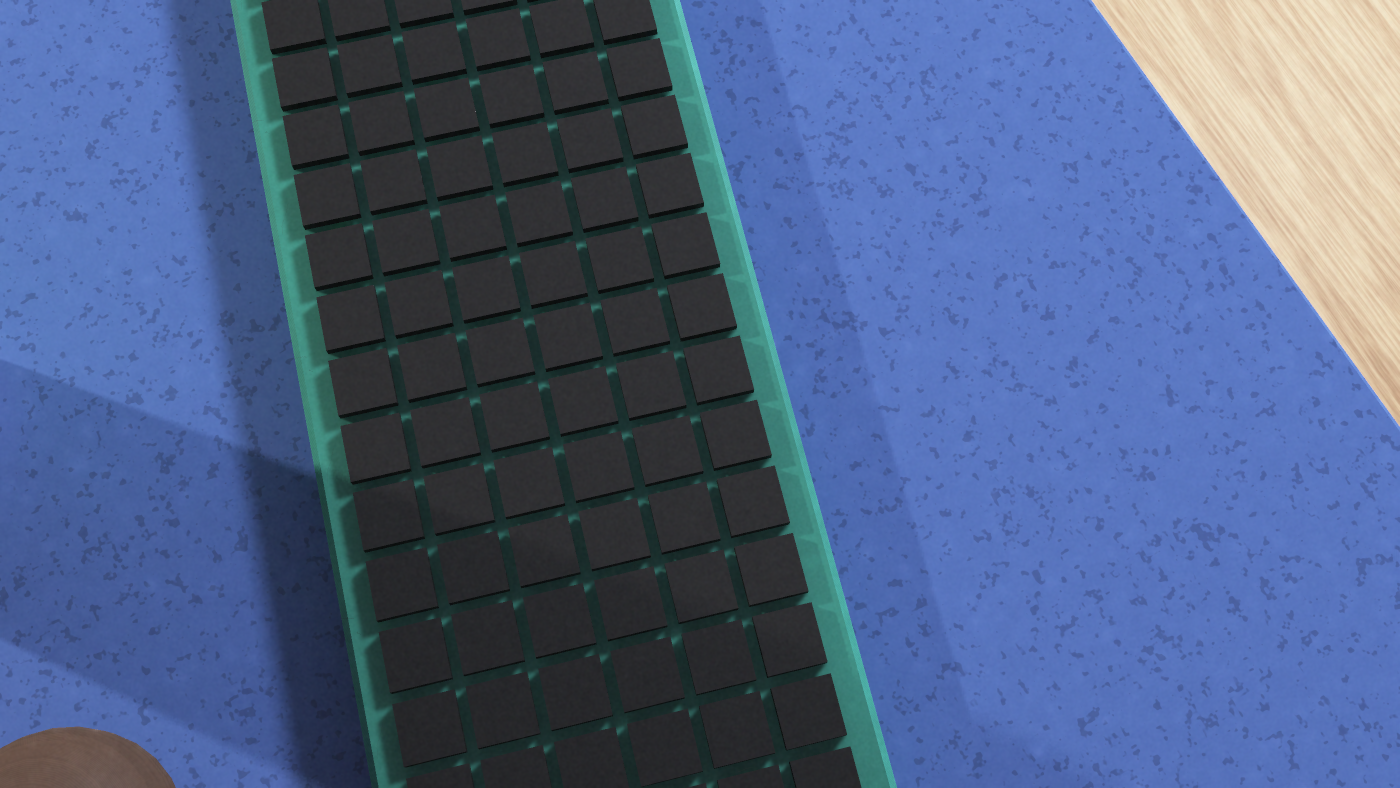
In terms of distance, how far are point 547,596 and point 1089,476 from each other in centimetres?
15.5

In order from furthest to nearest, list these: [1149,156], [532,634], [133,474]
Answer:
[1149,156] > [133,474] > [532,634]

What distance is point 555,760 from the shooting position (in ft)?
1.297

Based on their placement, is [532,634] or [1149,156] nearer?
[532,634]

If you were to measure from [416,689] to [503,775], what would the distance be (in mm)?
32

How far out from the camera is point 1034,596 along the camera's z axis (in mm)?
425

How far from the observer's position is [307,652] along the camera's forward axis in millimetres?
416

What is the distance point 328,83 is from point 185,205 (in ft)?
0.183

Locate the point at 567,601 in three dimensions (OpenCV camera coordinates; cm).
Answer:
(-3.5, 5.4, 40.4)

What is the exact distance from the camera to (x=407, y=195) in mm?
438

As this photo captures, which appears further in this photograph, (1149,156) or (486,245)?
(1149,156)

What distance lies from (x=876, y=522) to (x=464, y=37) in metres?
0.185

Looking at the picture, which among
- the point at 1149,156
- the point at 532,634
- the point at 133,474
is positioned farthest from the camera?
the point at 1149,156

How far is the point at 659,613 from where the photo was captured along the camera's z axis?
40.4cm

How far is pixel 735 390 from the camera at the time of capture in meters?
0.423

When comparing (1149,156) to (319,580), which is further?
(1149,156)

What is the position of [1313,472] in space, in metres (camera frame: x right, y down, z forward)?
(0.173, 0.022, 0.437)

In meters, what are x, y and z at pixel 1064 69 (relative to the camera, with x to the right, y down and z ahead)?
(0.111, -0.099, 0.473)

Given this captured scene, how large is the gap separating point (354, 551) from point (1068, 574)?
0.635ft

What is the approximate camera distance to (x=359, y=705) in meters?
0.399

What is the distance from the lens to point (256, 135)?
1.466 ft

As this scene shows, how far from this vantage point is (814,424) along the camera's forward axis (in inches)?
17.24

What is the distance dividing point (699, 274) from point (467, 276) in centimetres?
6.5
